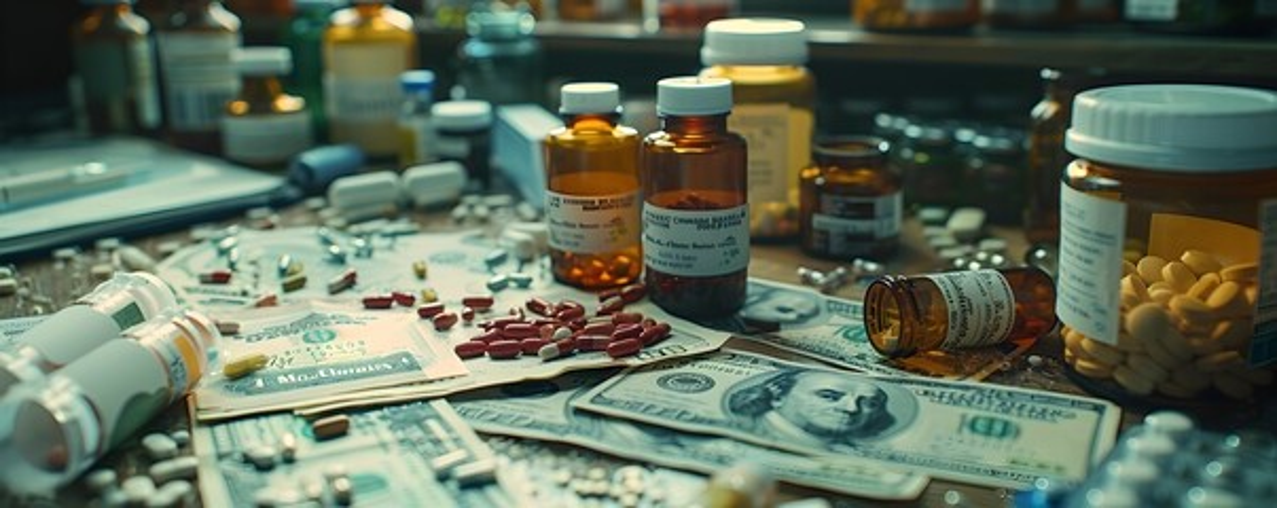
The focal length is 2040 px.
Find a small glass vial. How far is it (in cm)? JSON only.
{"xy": [695, 202], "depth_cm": 69.7}
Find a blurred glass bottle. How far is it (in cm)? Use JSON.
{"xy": [767, 111], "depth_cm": 78.0}
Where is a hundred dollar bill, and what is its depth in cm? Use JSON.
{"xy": [871, 415], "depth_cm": 60.8}
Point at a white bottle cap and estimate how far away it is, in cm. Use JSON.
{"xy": [754, 43], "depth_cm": 76.8}
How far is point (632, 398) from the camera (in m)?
0.62
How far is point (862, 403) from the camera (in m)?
0.61
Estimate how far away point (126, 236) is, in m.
0.82
